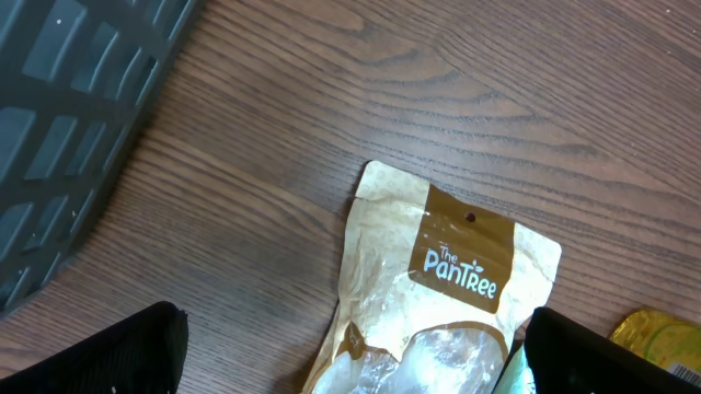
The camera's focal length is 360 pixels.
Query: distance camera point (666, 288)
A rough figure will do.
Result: Somewhere near 27 centimeters.
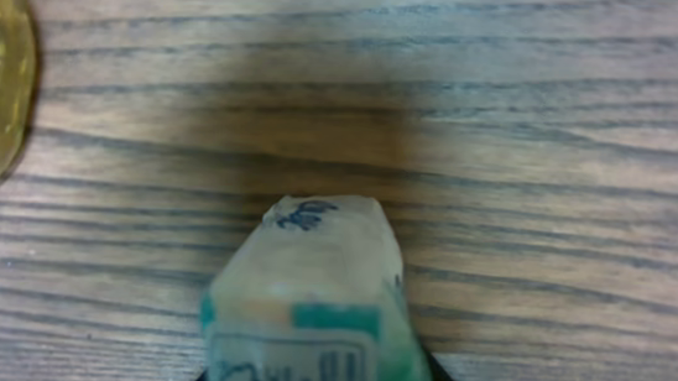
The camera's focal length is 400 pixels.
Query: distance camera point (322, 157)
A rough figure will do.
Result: Somewhere near 9 centimeters.
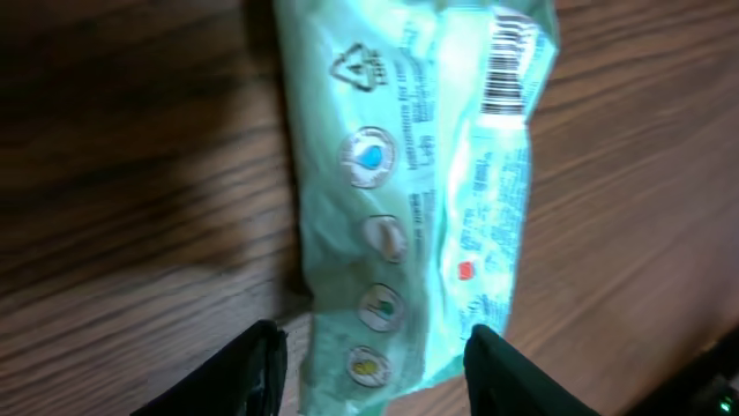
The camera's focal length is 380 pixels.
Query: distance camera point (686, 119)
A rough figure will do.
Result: Somewhere near 18 centimeters.
